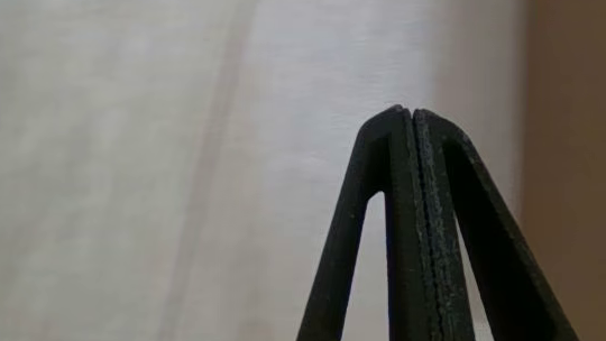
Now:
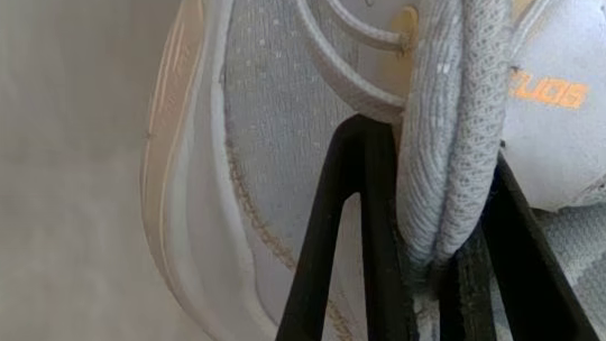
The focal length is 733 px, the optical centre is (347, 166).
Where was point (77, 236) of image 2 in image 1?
[69, 95]
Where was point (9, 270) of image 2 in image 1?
out of view
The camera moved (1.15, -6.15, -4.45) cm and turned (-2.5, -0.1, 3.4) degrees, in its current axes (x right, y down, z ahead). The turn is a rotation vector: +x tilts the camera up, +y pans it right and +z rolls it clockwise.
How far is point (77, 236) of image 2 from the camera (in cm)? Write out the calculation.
In image 1: (69, 95)
Lens distortion: small
Without the rotation = (69, 95) rotated by (2.5, 0.1, -3.4) degrees = (64, 79)
Disparity in y = 79 - 236 = -157 px
Pixels from centre = 79 - 166 = -87 px
Depth = (focal length × move down - pixels from centre × move ahead) / disparity = (733 × (-6.15) - (-87) × (-4.45)) / (-157) = (-4507.95 - 387.15) / (-157) = -4895.1 / (-157) = 31.2 cm
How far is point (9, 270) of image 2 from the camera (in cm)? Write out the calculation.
In image 1: out of view, so can't triangulate
Depth ≈ 30.5 cm
